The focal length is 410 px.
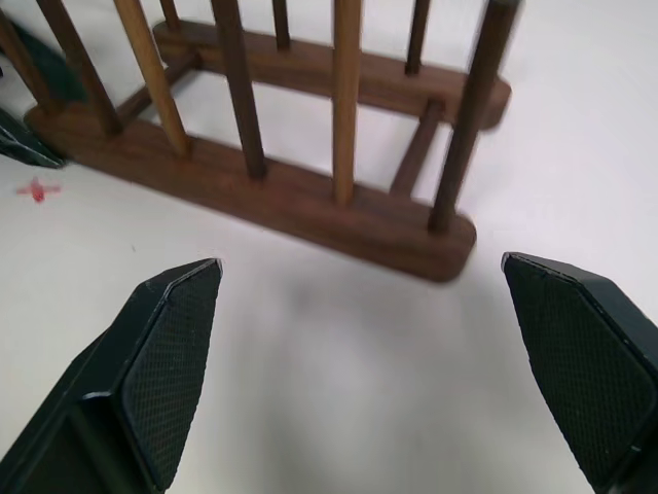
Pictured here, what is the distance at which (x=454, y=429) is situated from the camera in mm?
114

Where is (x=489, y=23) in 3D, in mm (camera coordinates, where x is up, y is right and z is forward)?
(51, 38, 92)

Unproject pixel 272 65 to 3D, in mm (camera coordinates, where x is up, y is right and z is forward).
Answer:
(101, -28, 224)

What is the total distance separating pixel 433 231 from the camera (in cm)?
14.5

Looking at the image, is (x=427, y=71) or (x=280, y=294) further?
(x=427, y=71)

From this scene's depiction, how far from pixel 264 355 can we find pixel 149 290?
6.5cm

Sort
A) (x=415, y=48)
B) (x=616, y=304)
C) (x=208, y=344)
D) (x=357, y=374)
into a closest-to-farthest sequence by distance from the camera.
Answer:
(x=616, y=304)
(x=208, y=344)
(x=357, y=374)
(x=415, y=48)

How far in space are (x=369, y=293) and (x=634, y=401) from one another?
9.4cm

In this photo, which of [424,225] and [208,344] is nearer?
[208,344]

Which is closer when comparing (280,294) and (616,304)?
(616,304)

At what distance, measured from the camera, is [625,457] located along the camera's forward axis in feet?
0.20

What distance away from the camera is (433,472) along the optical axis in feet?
0.36

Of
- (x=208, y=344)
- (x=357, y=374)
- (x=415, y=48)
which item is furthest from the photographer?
(x=415, y=48)

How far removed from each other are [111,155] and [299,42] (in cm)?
12.2

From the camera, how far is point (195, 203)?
0.18m

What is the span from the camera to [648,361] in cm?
5.8

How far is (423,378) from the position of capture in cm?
12.7

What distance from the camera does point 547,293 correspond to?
0.08 m

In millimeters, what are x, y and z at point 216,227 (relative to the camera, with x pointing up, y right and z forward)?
(8, -45, 170)

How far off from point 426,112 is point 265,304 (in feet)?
0.42

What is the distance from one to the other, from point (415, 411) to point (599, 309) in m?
0.07

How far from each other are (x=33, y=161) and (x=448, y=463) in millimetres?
219

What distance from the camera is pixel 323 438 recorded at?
0.391 ft
